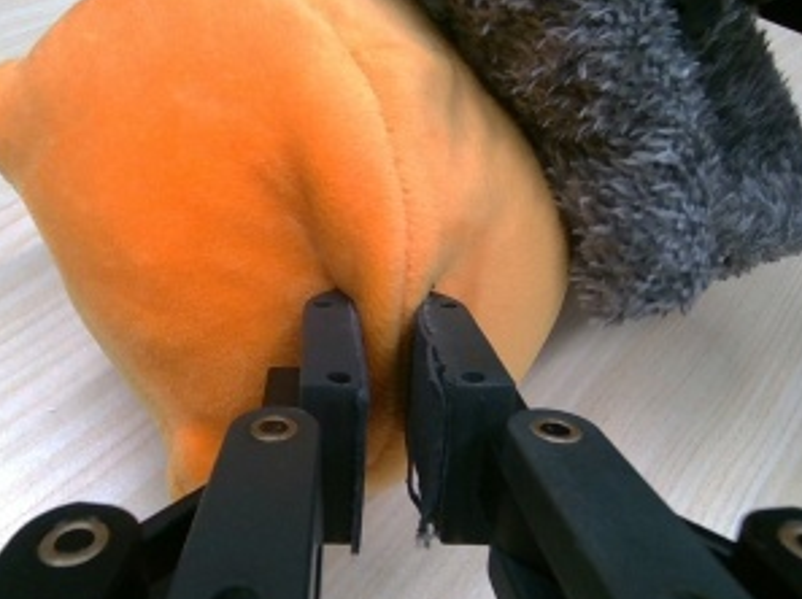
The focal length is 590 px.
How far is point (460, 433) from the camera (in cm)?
7.6
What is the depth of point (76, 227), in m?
0.10
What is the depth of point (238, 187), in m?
0.10
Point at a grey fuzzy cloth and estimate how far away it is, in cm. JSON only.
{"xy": [641, 87], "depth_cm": 11.7}
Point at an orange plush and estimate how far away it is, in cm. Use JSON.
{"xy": [252, 141], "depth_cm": 9.5}
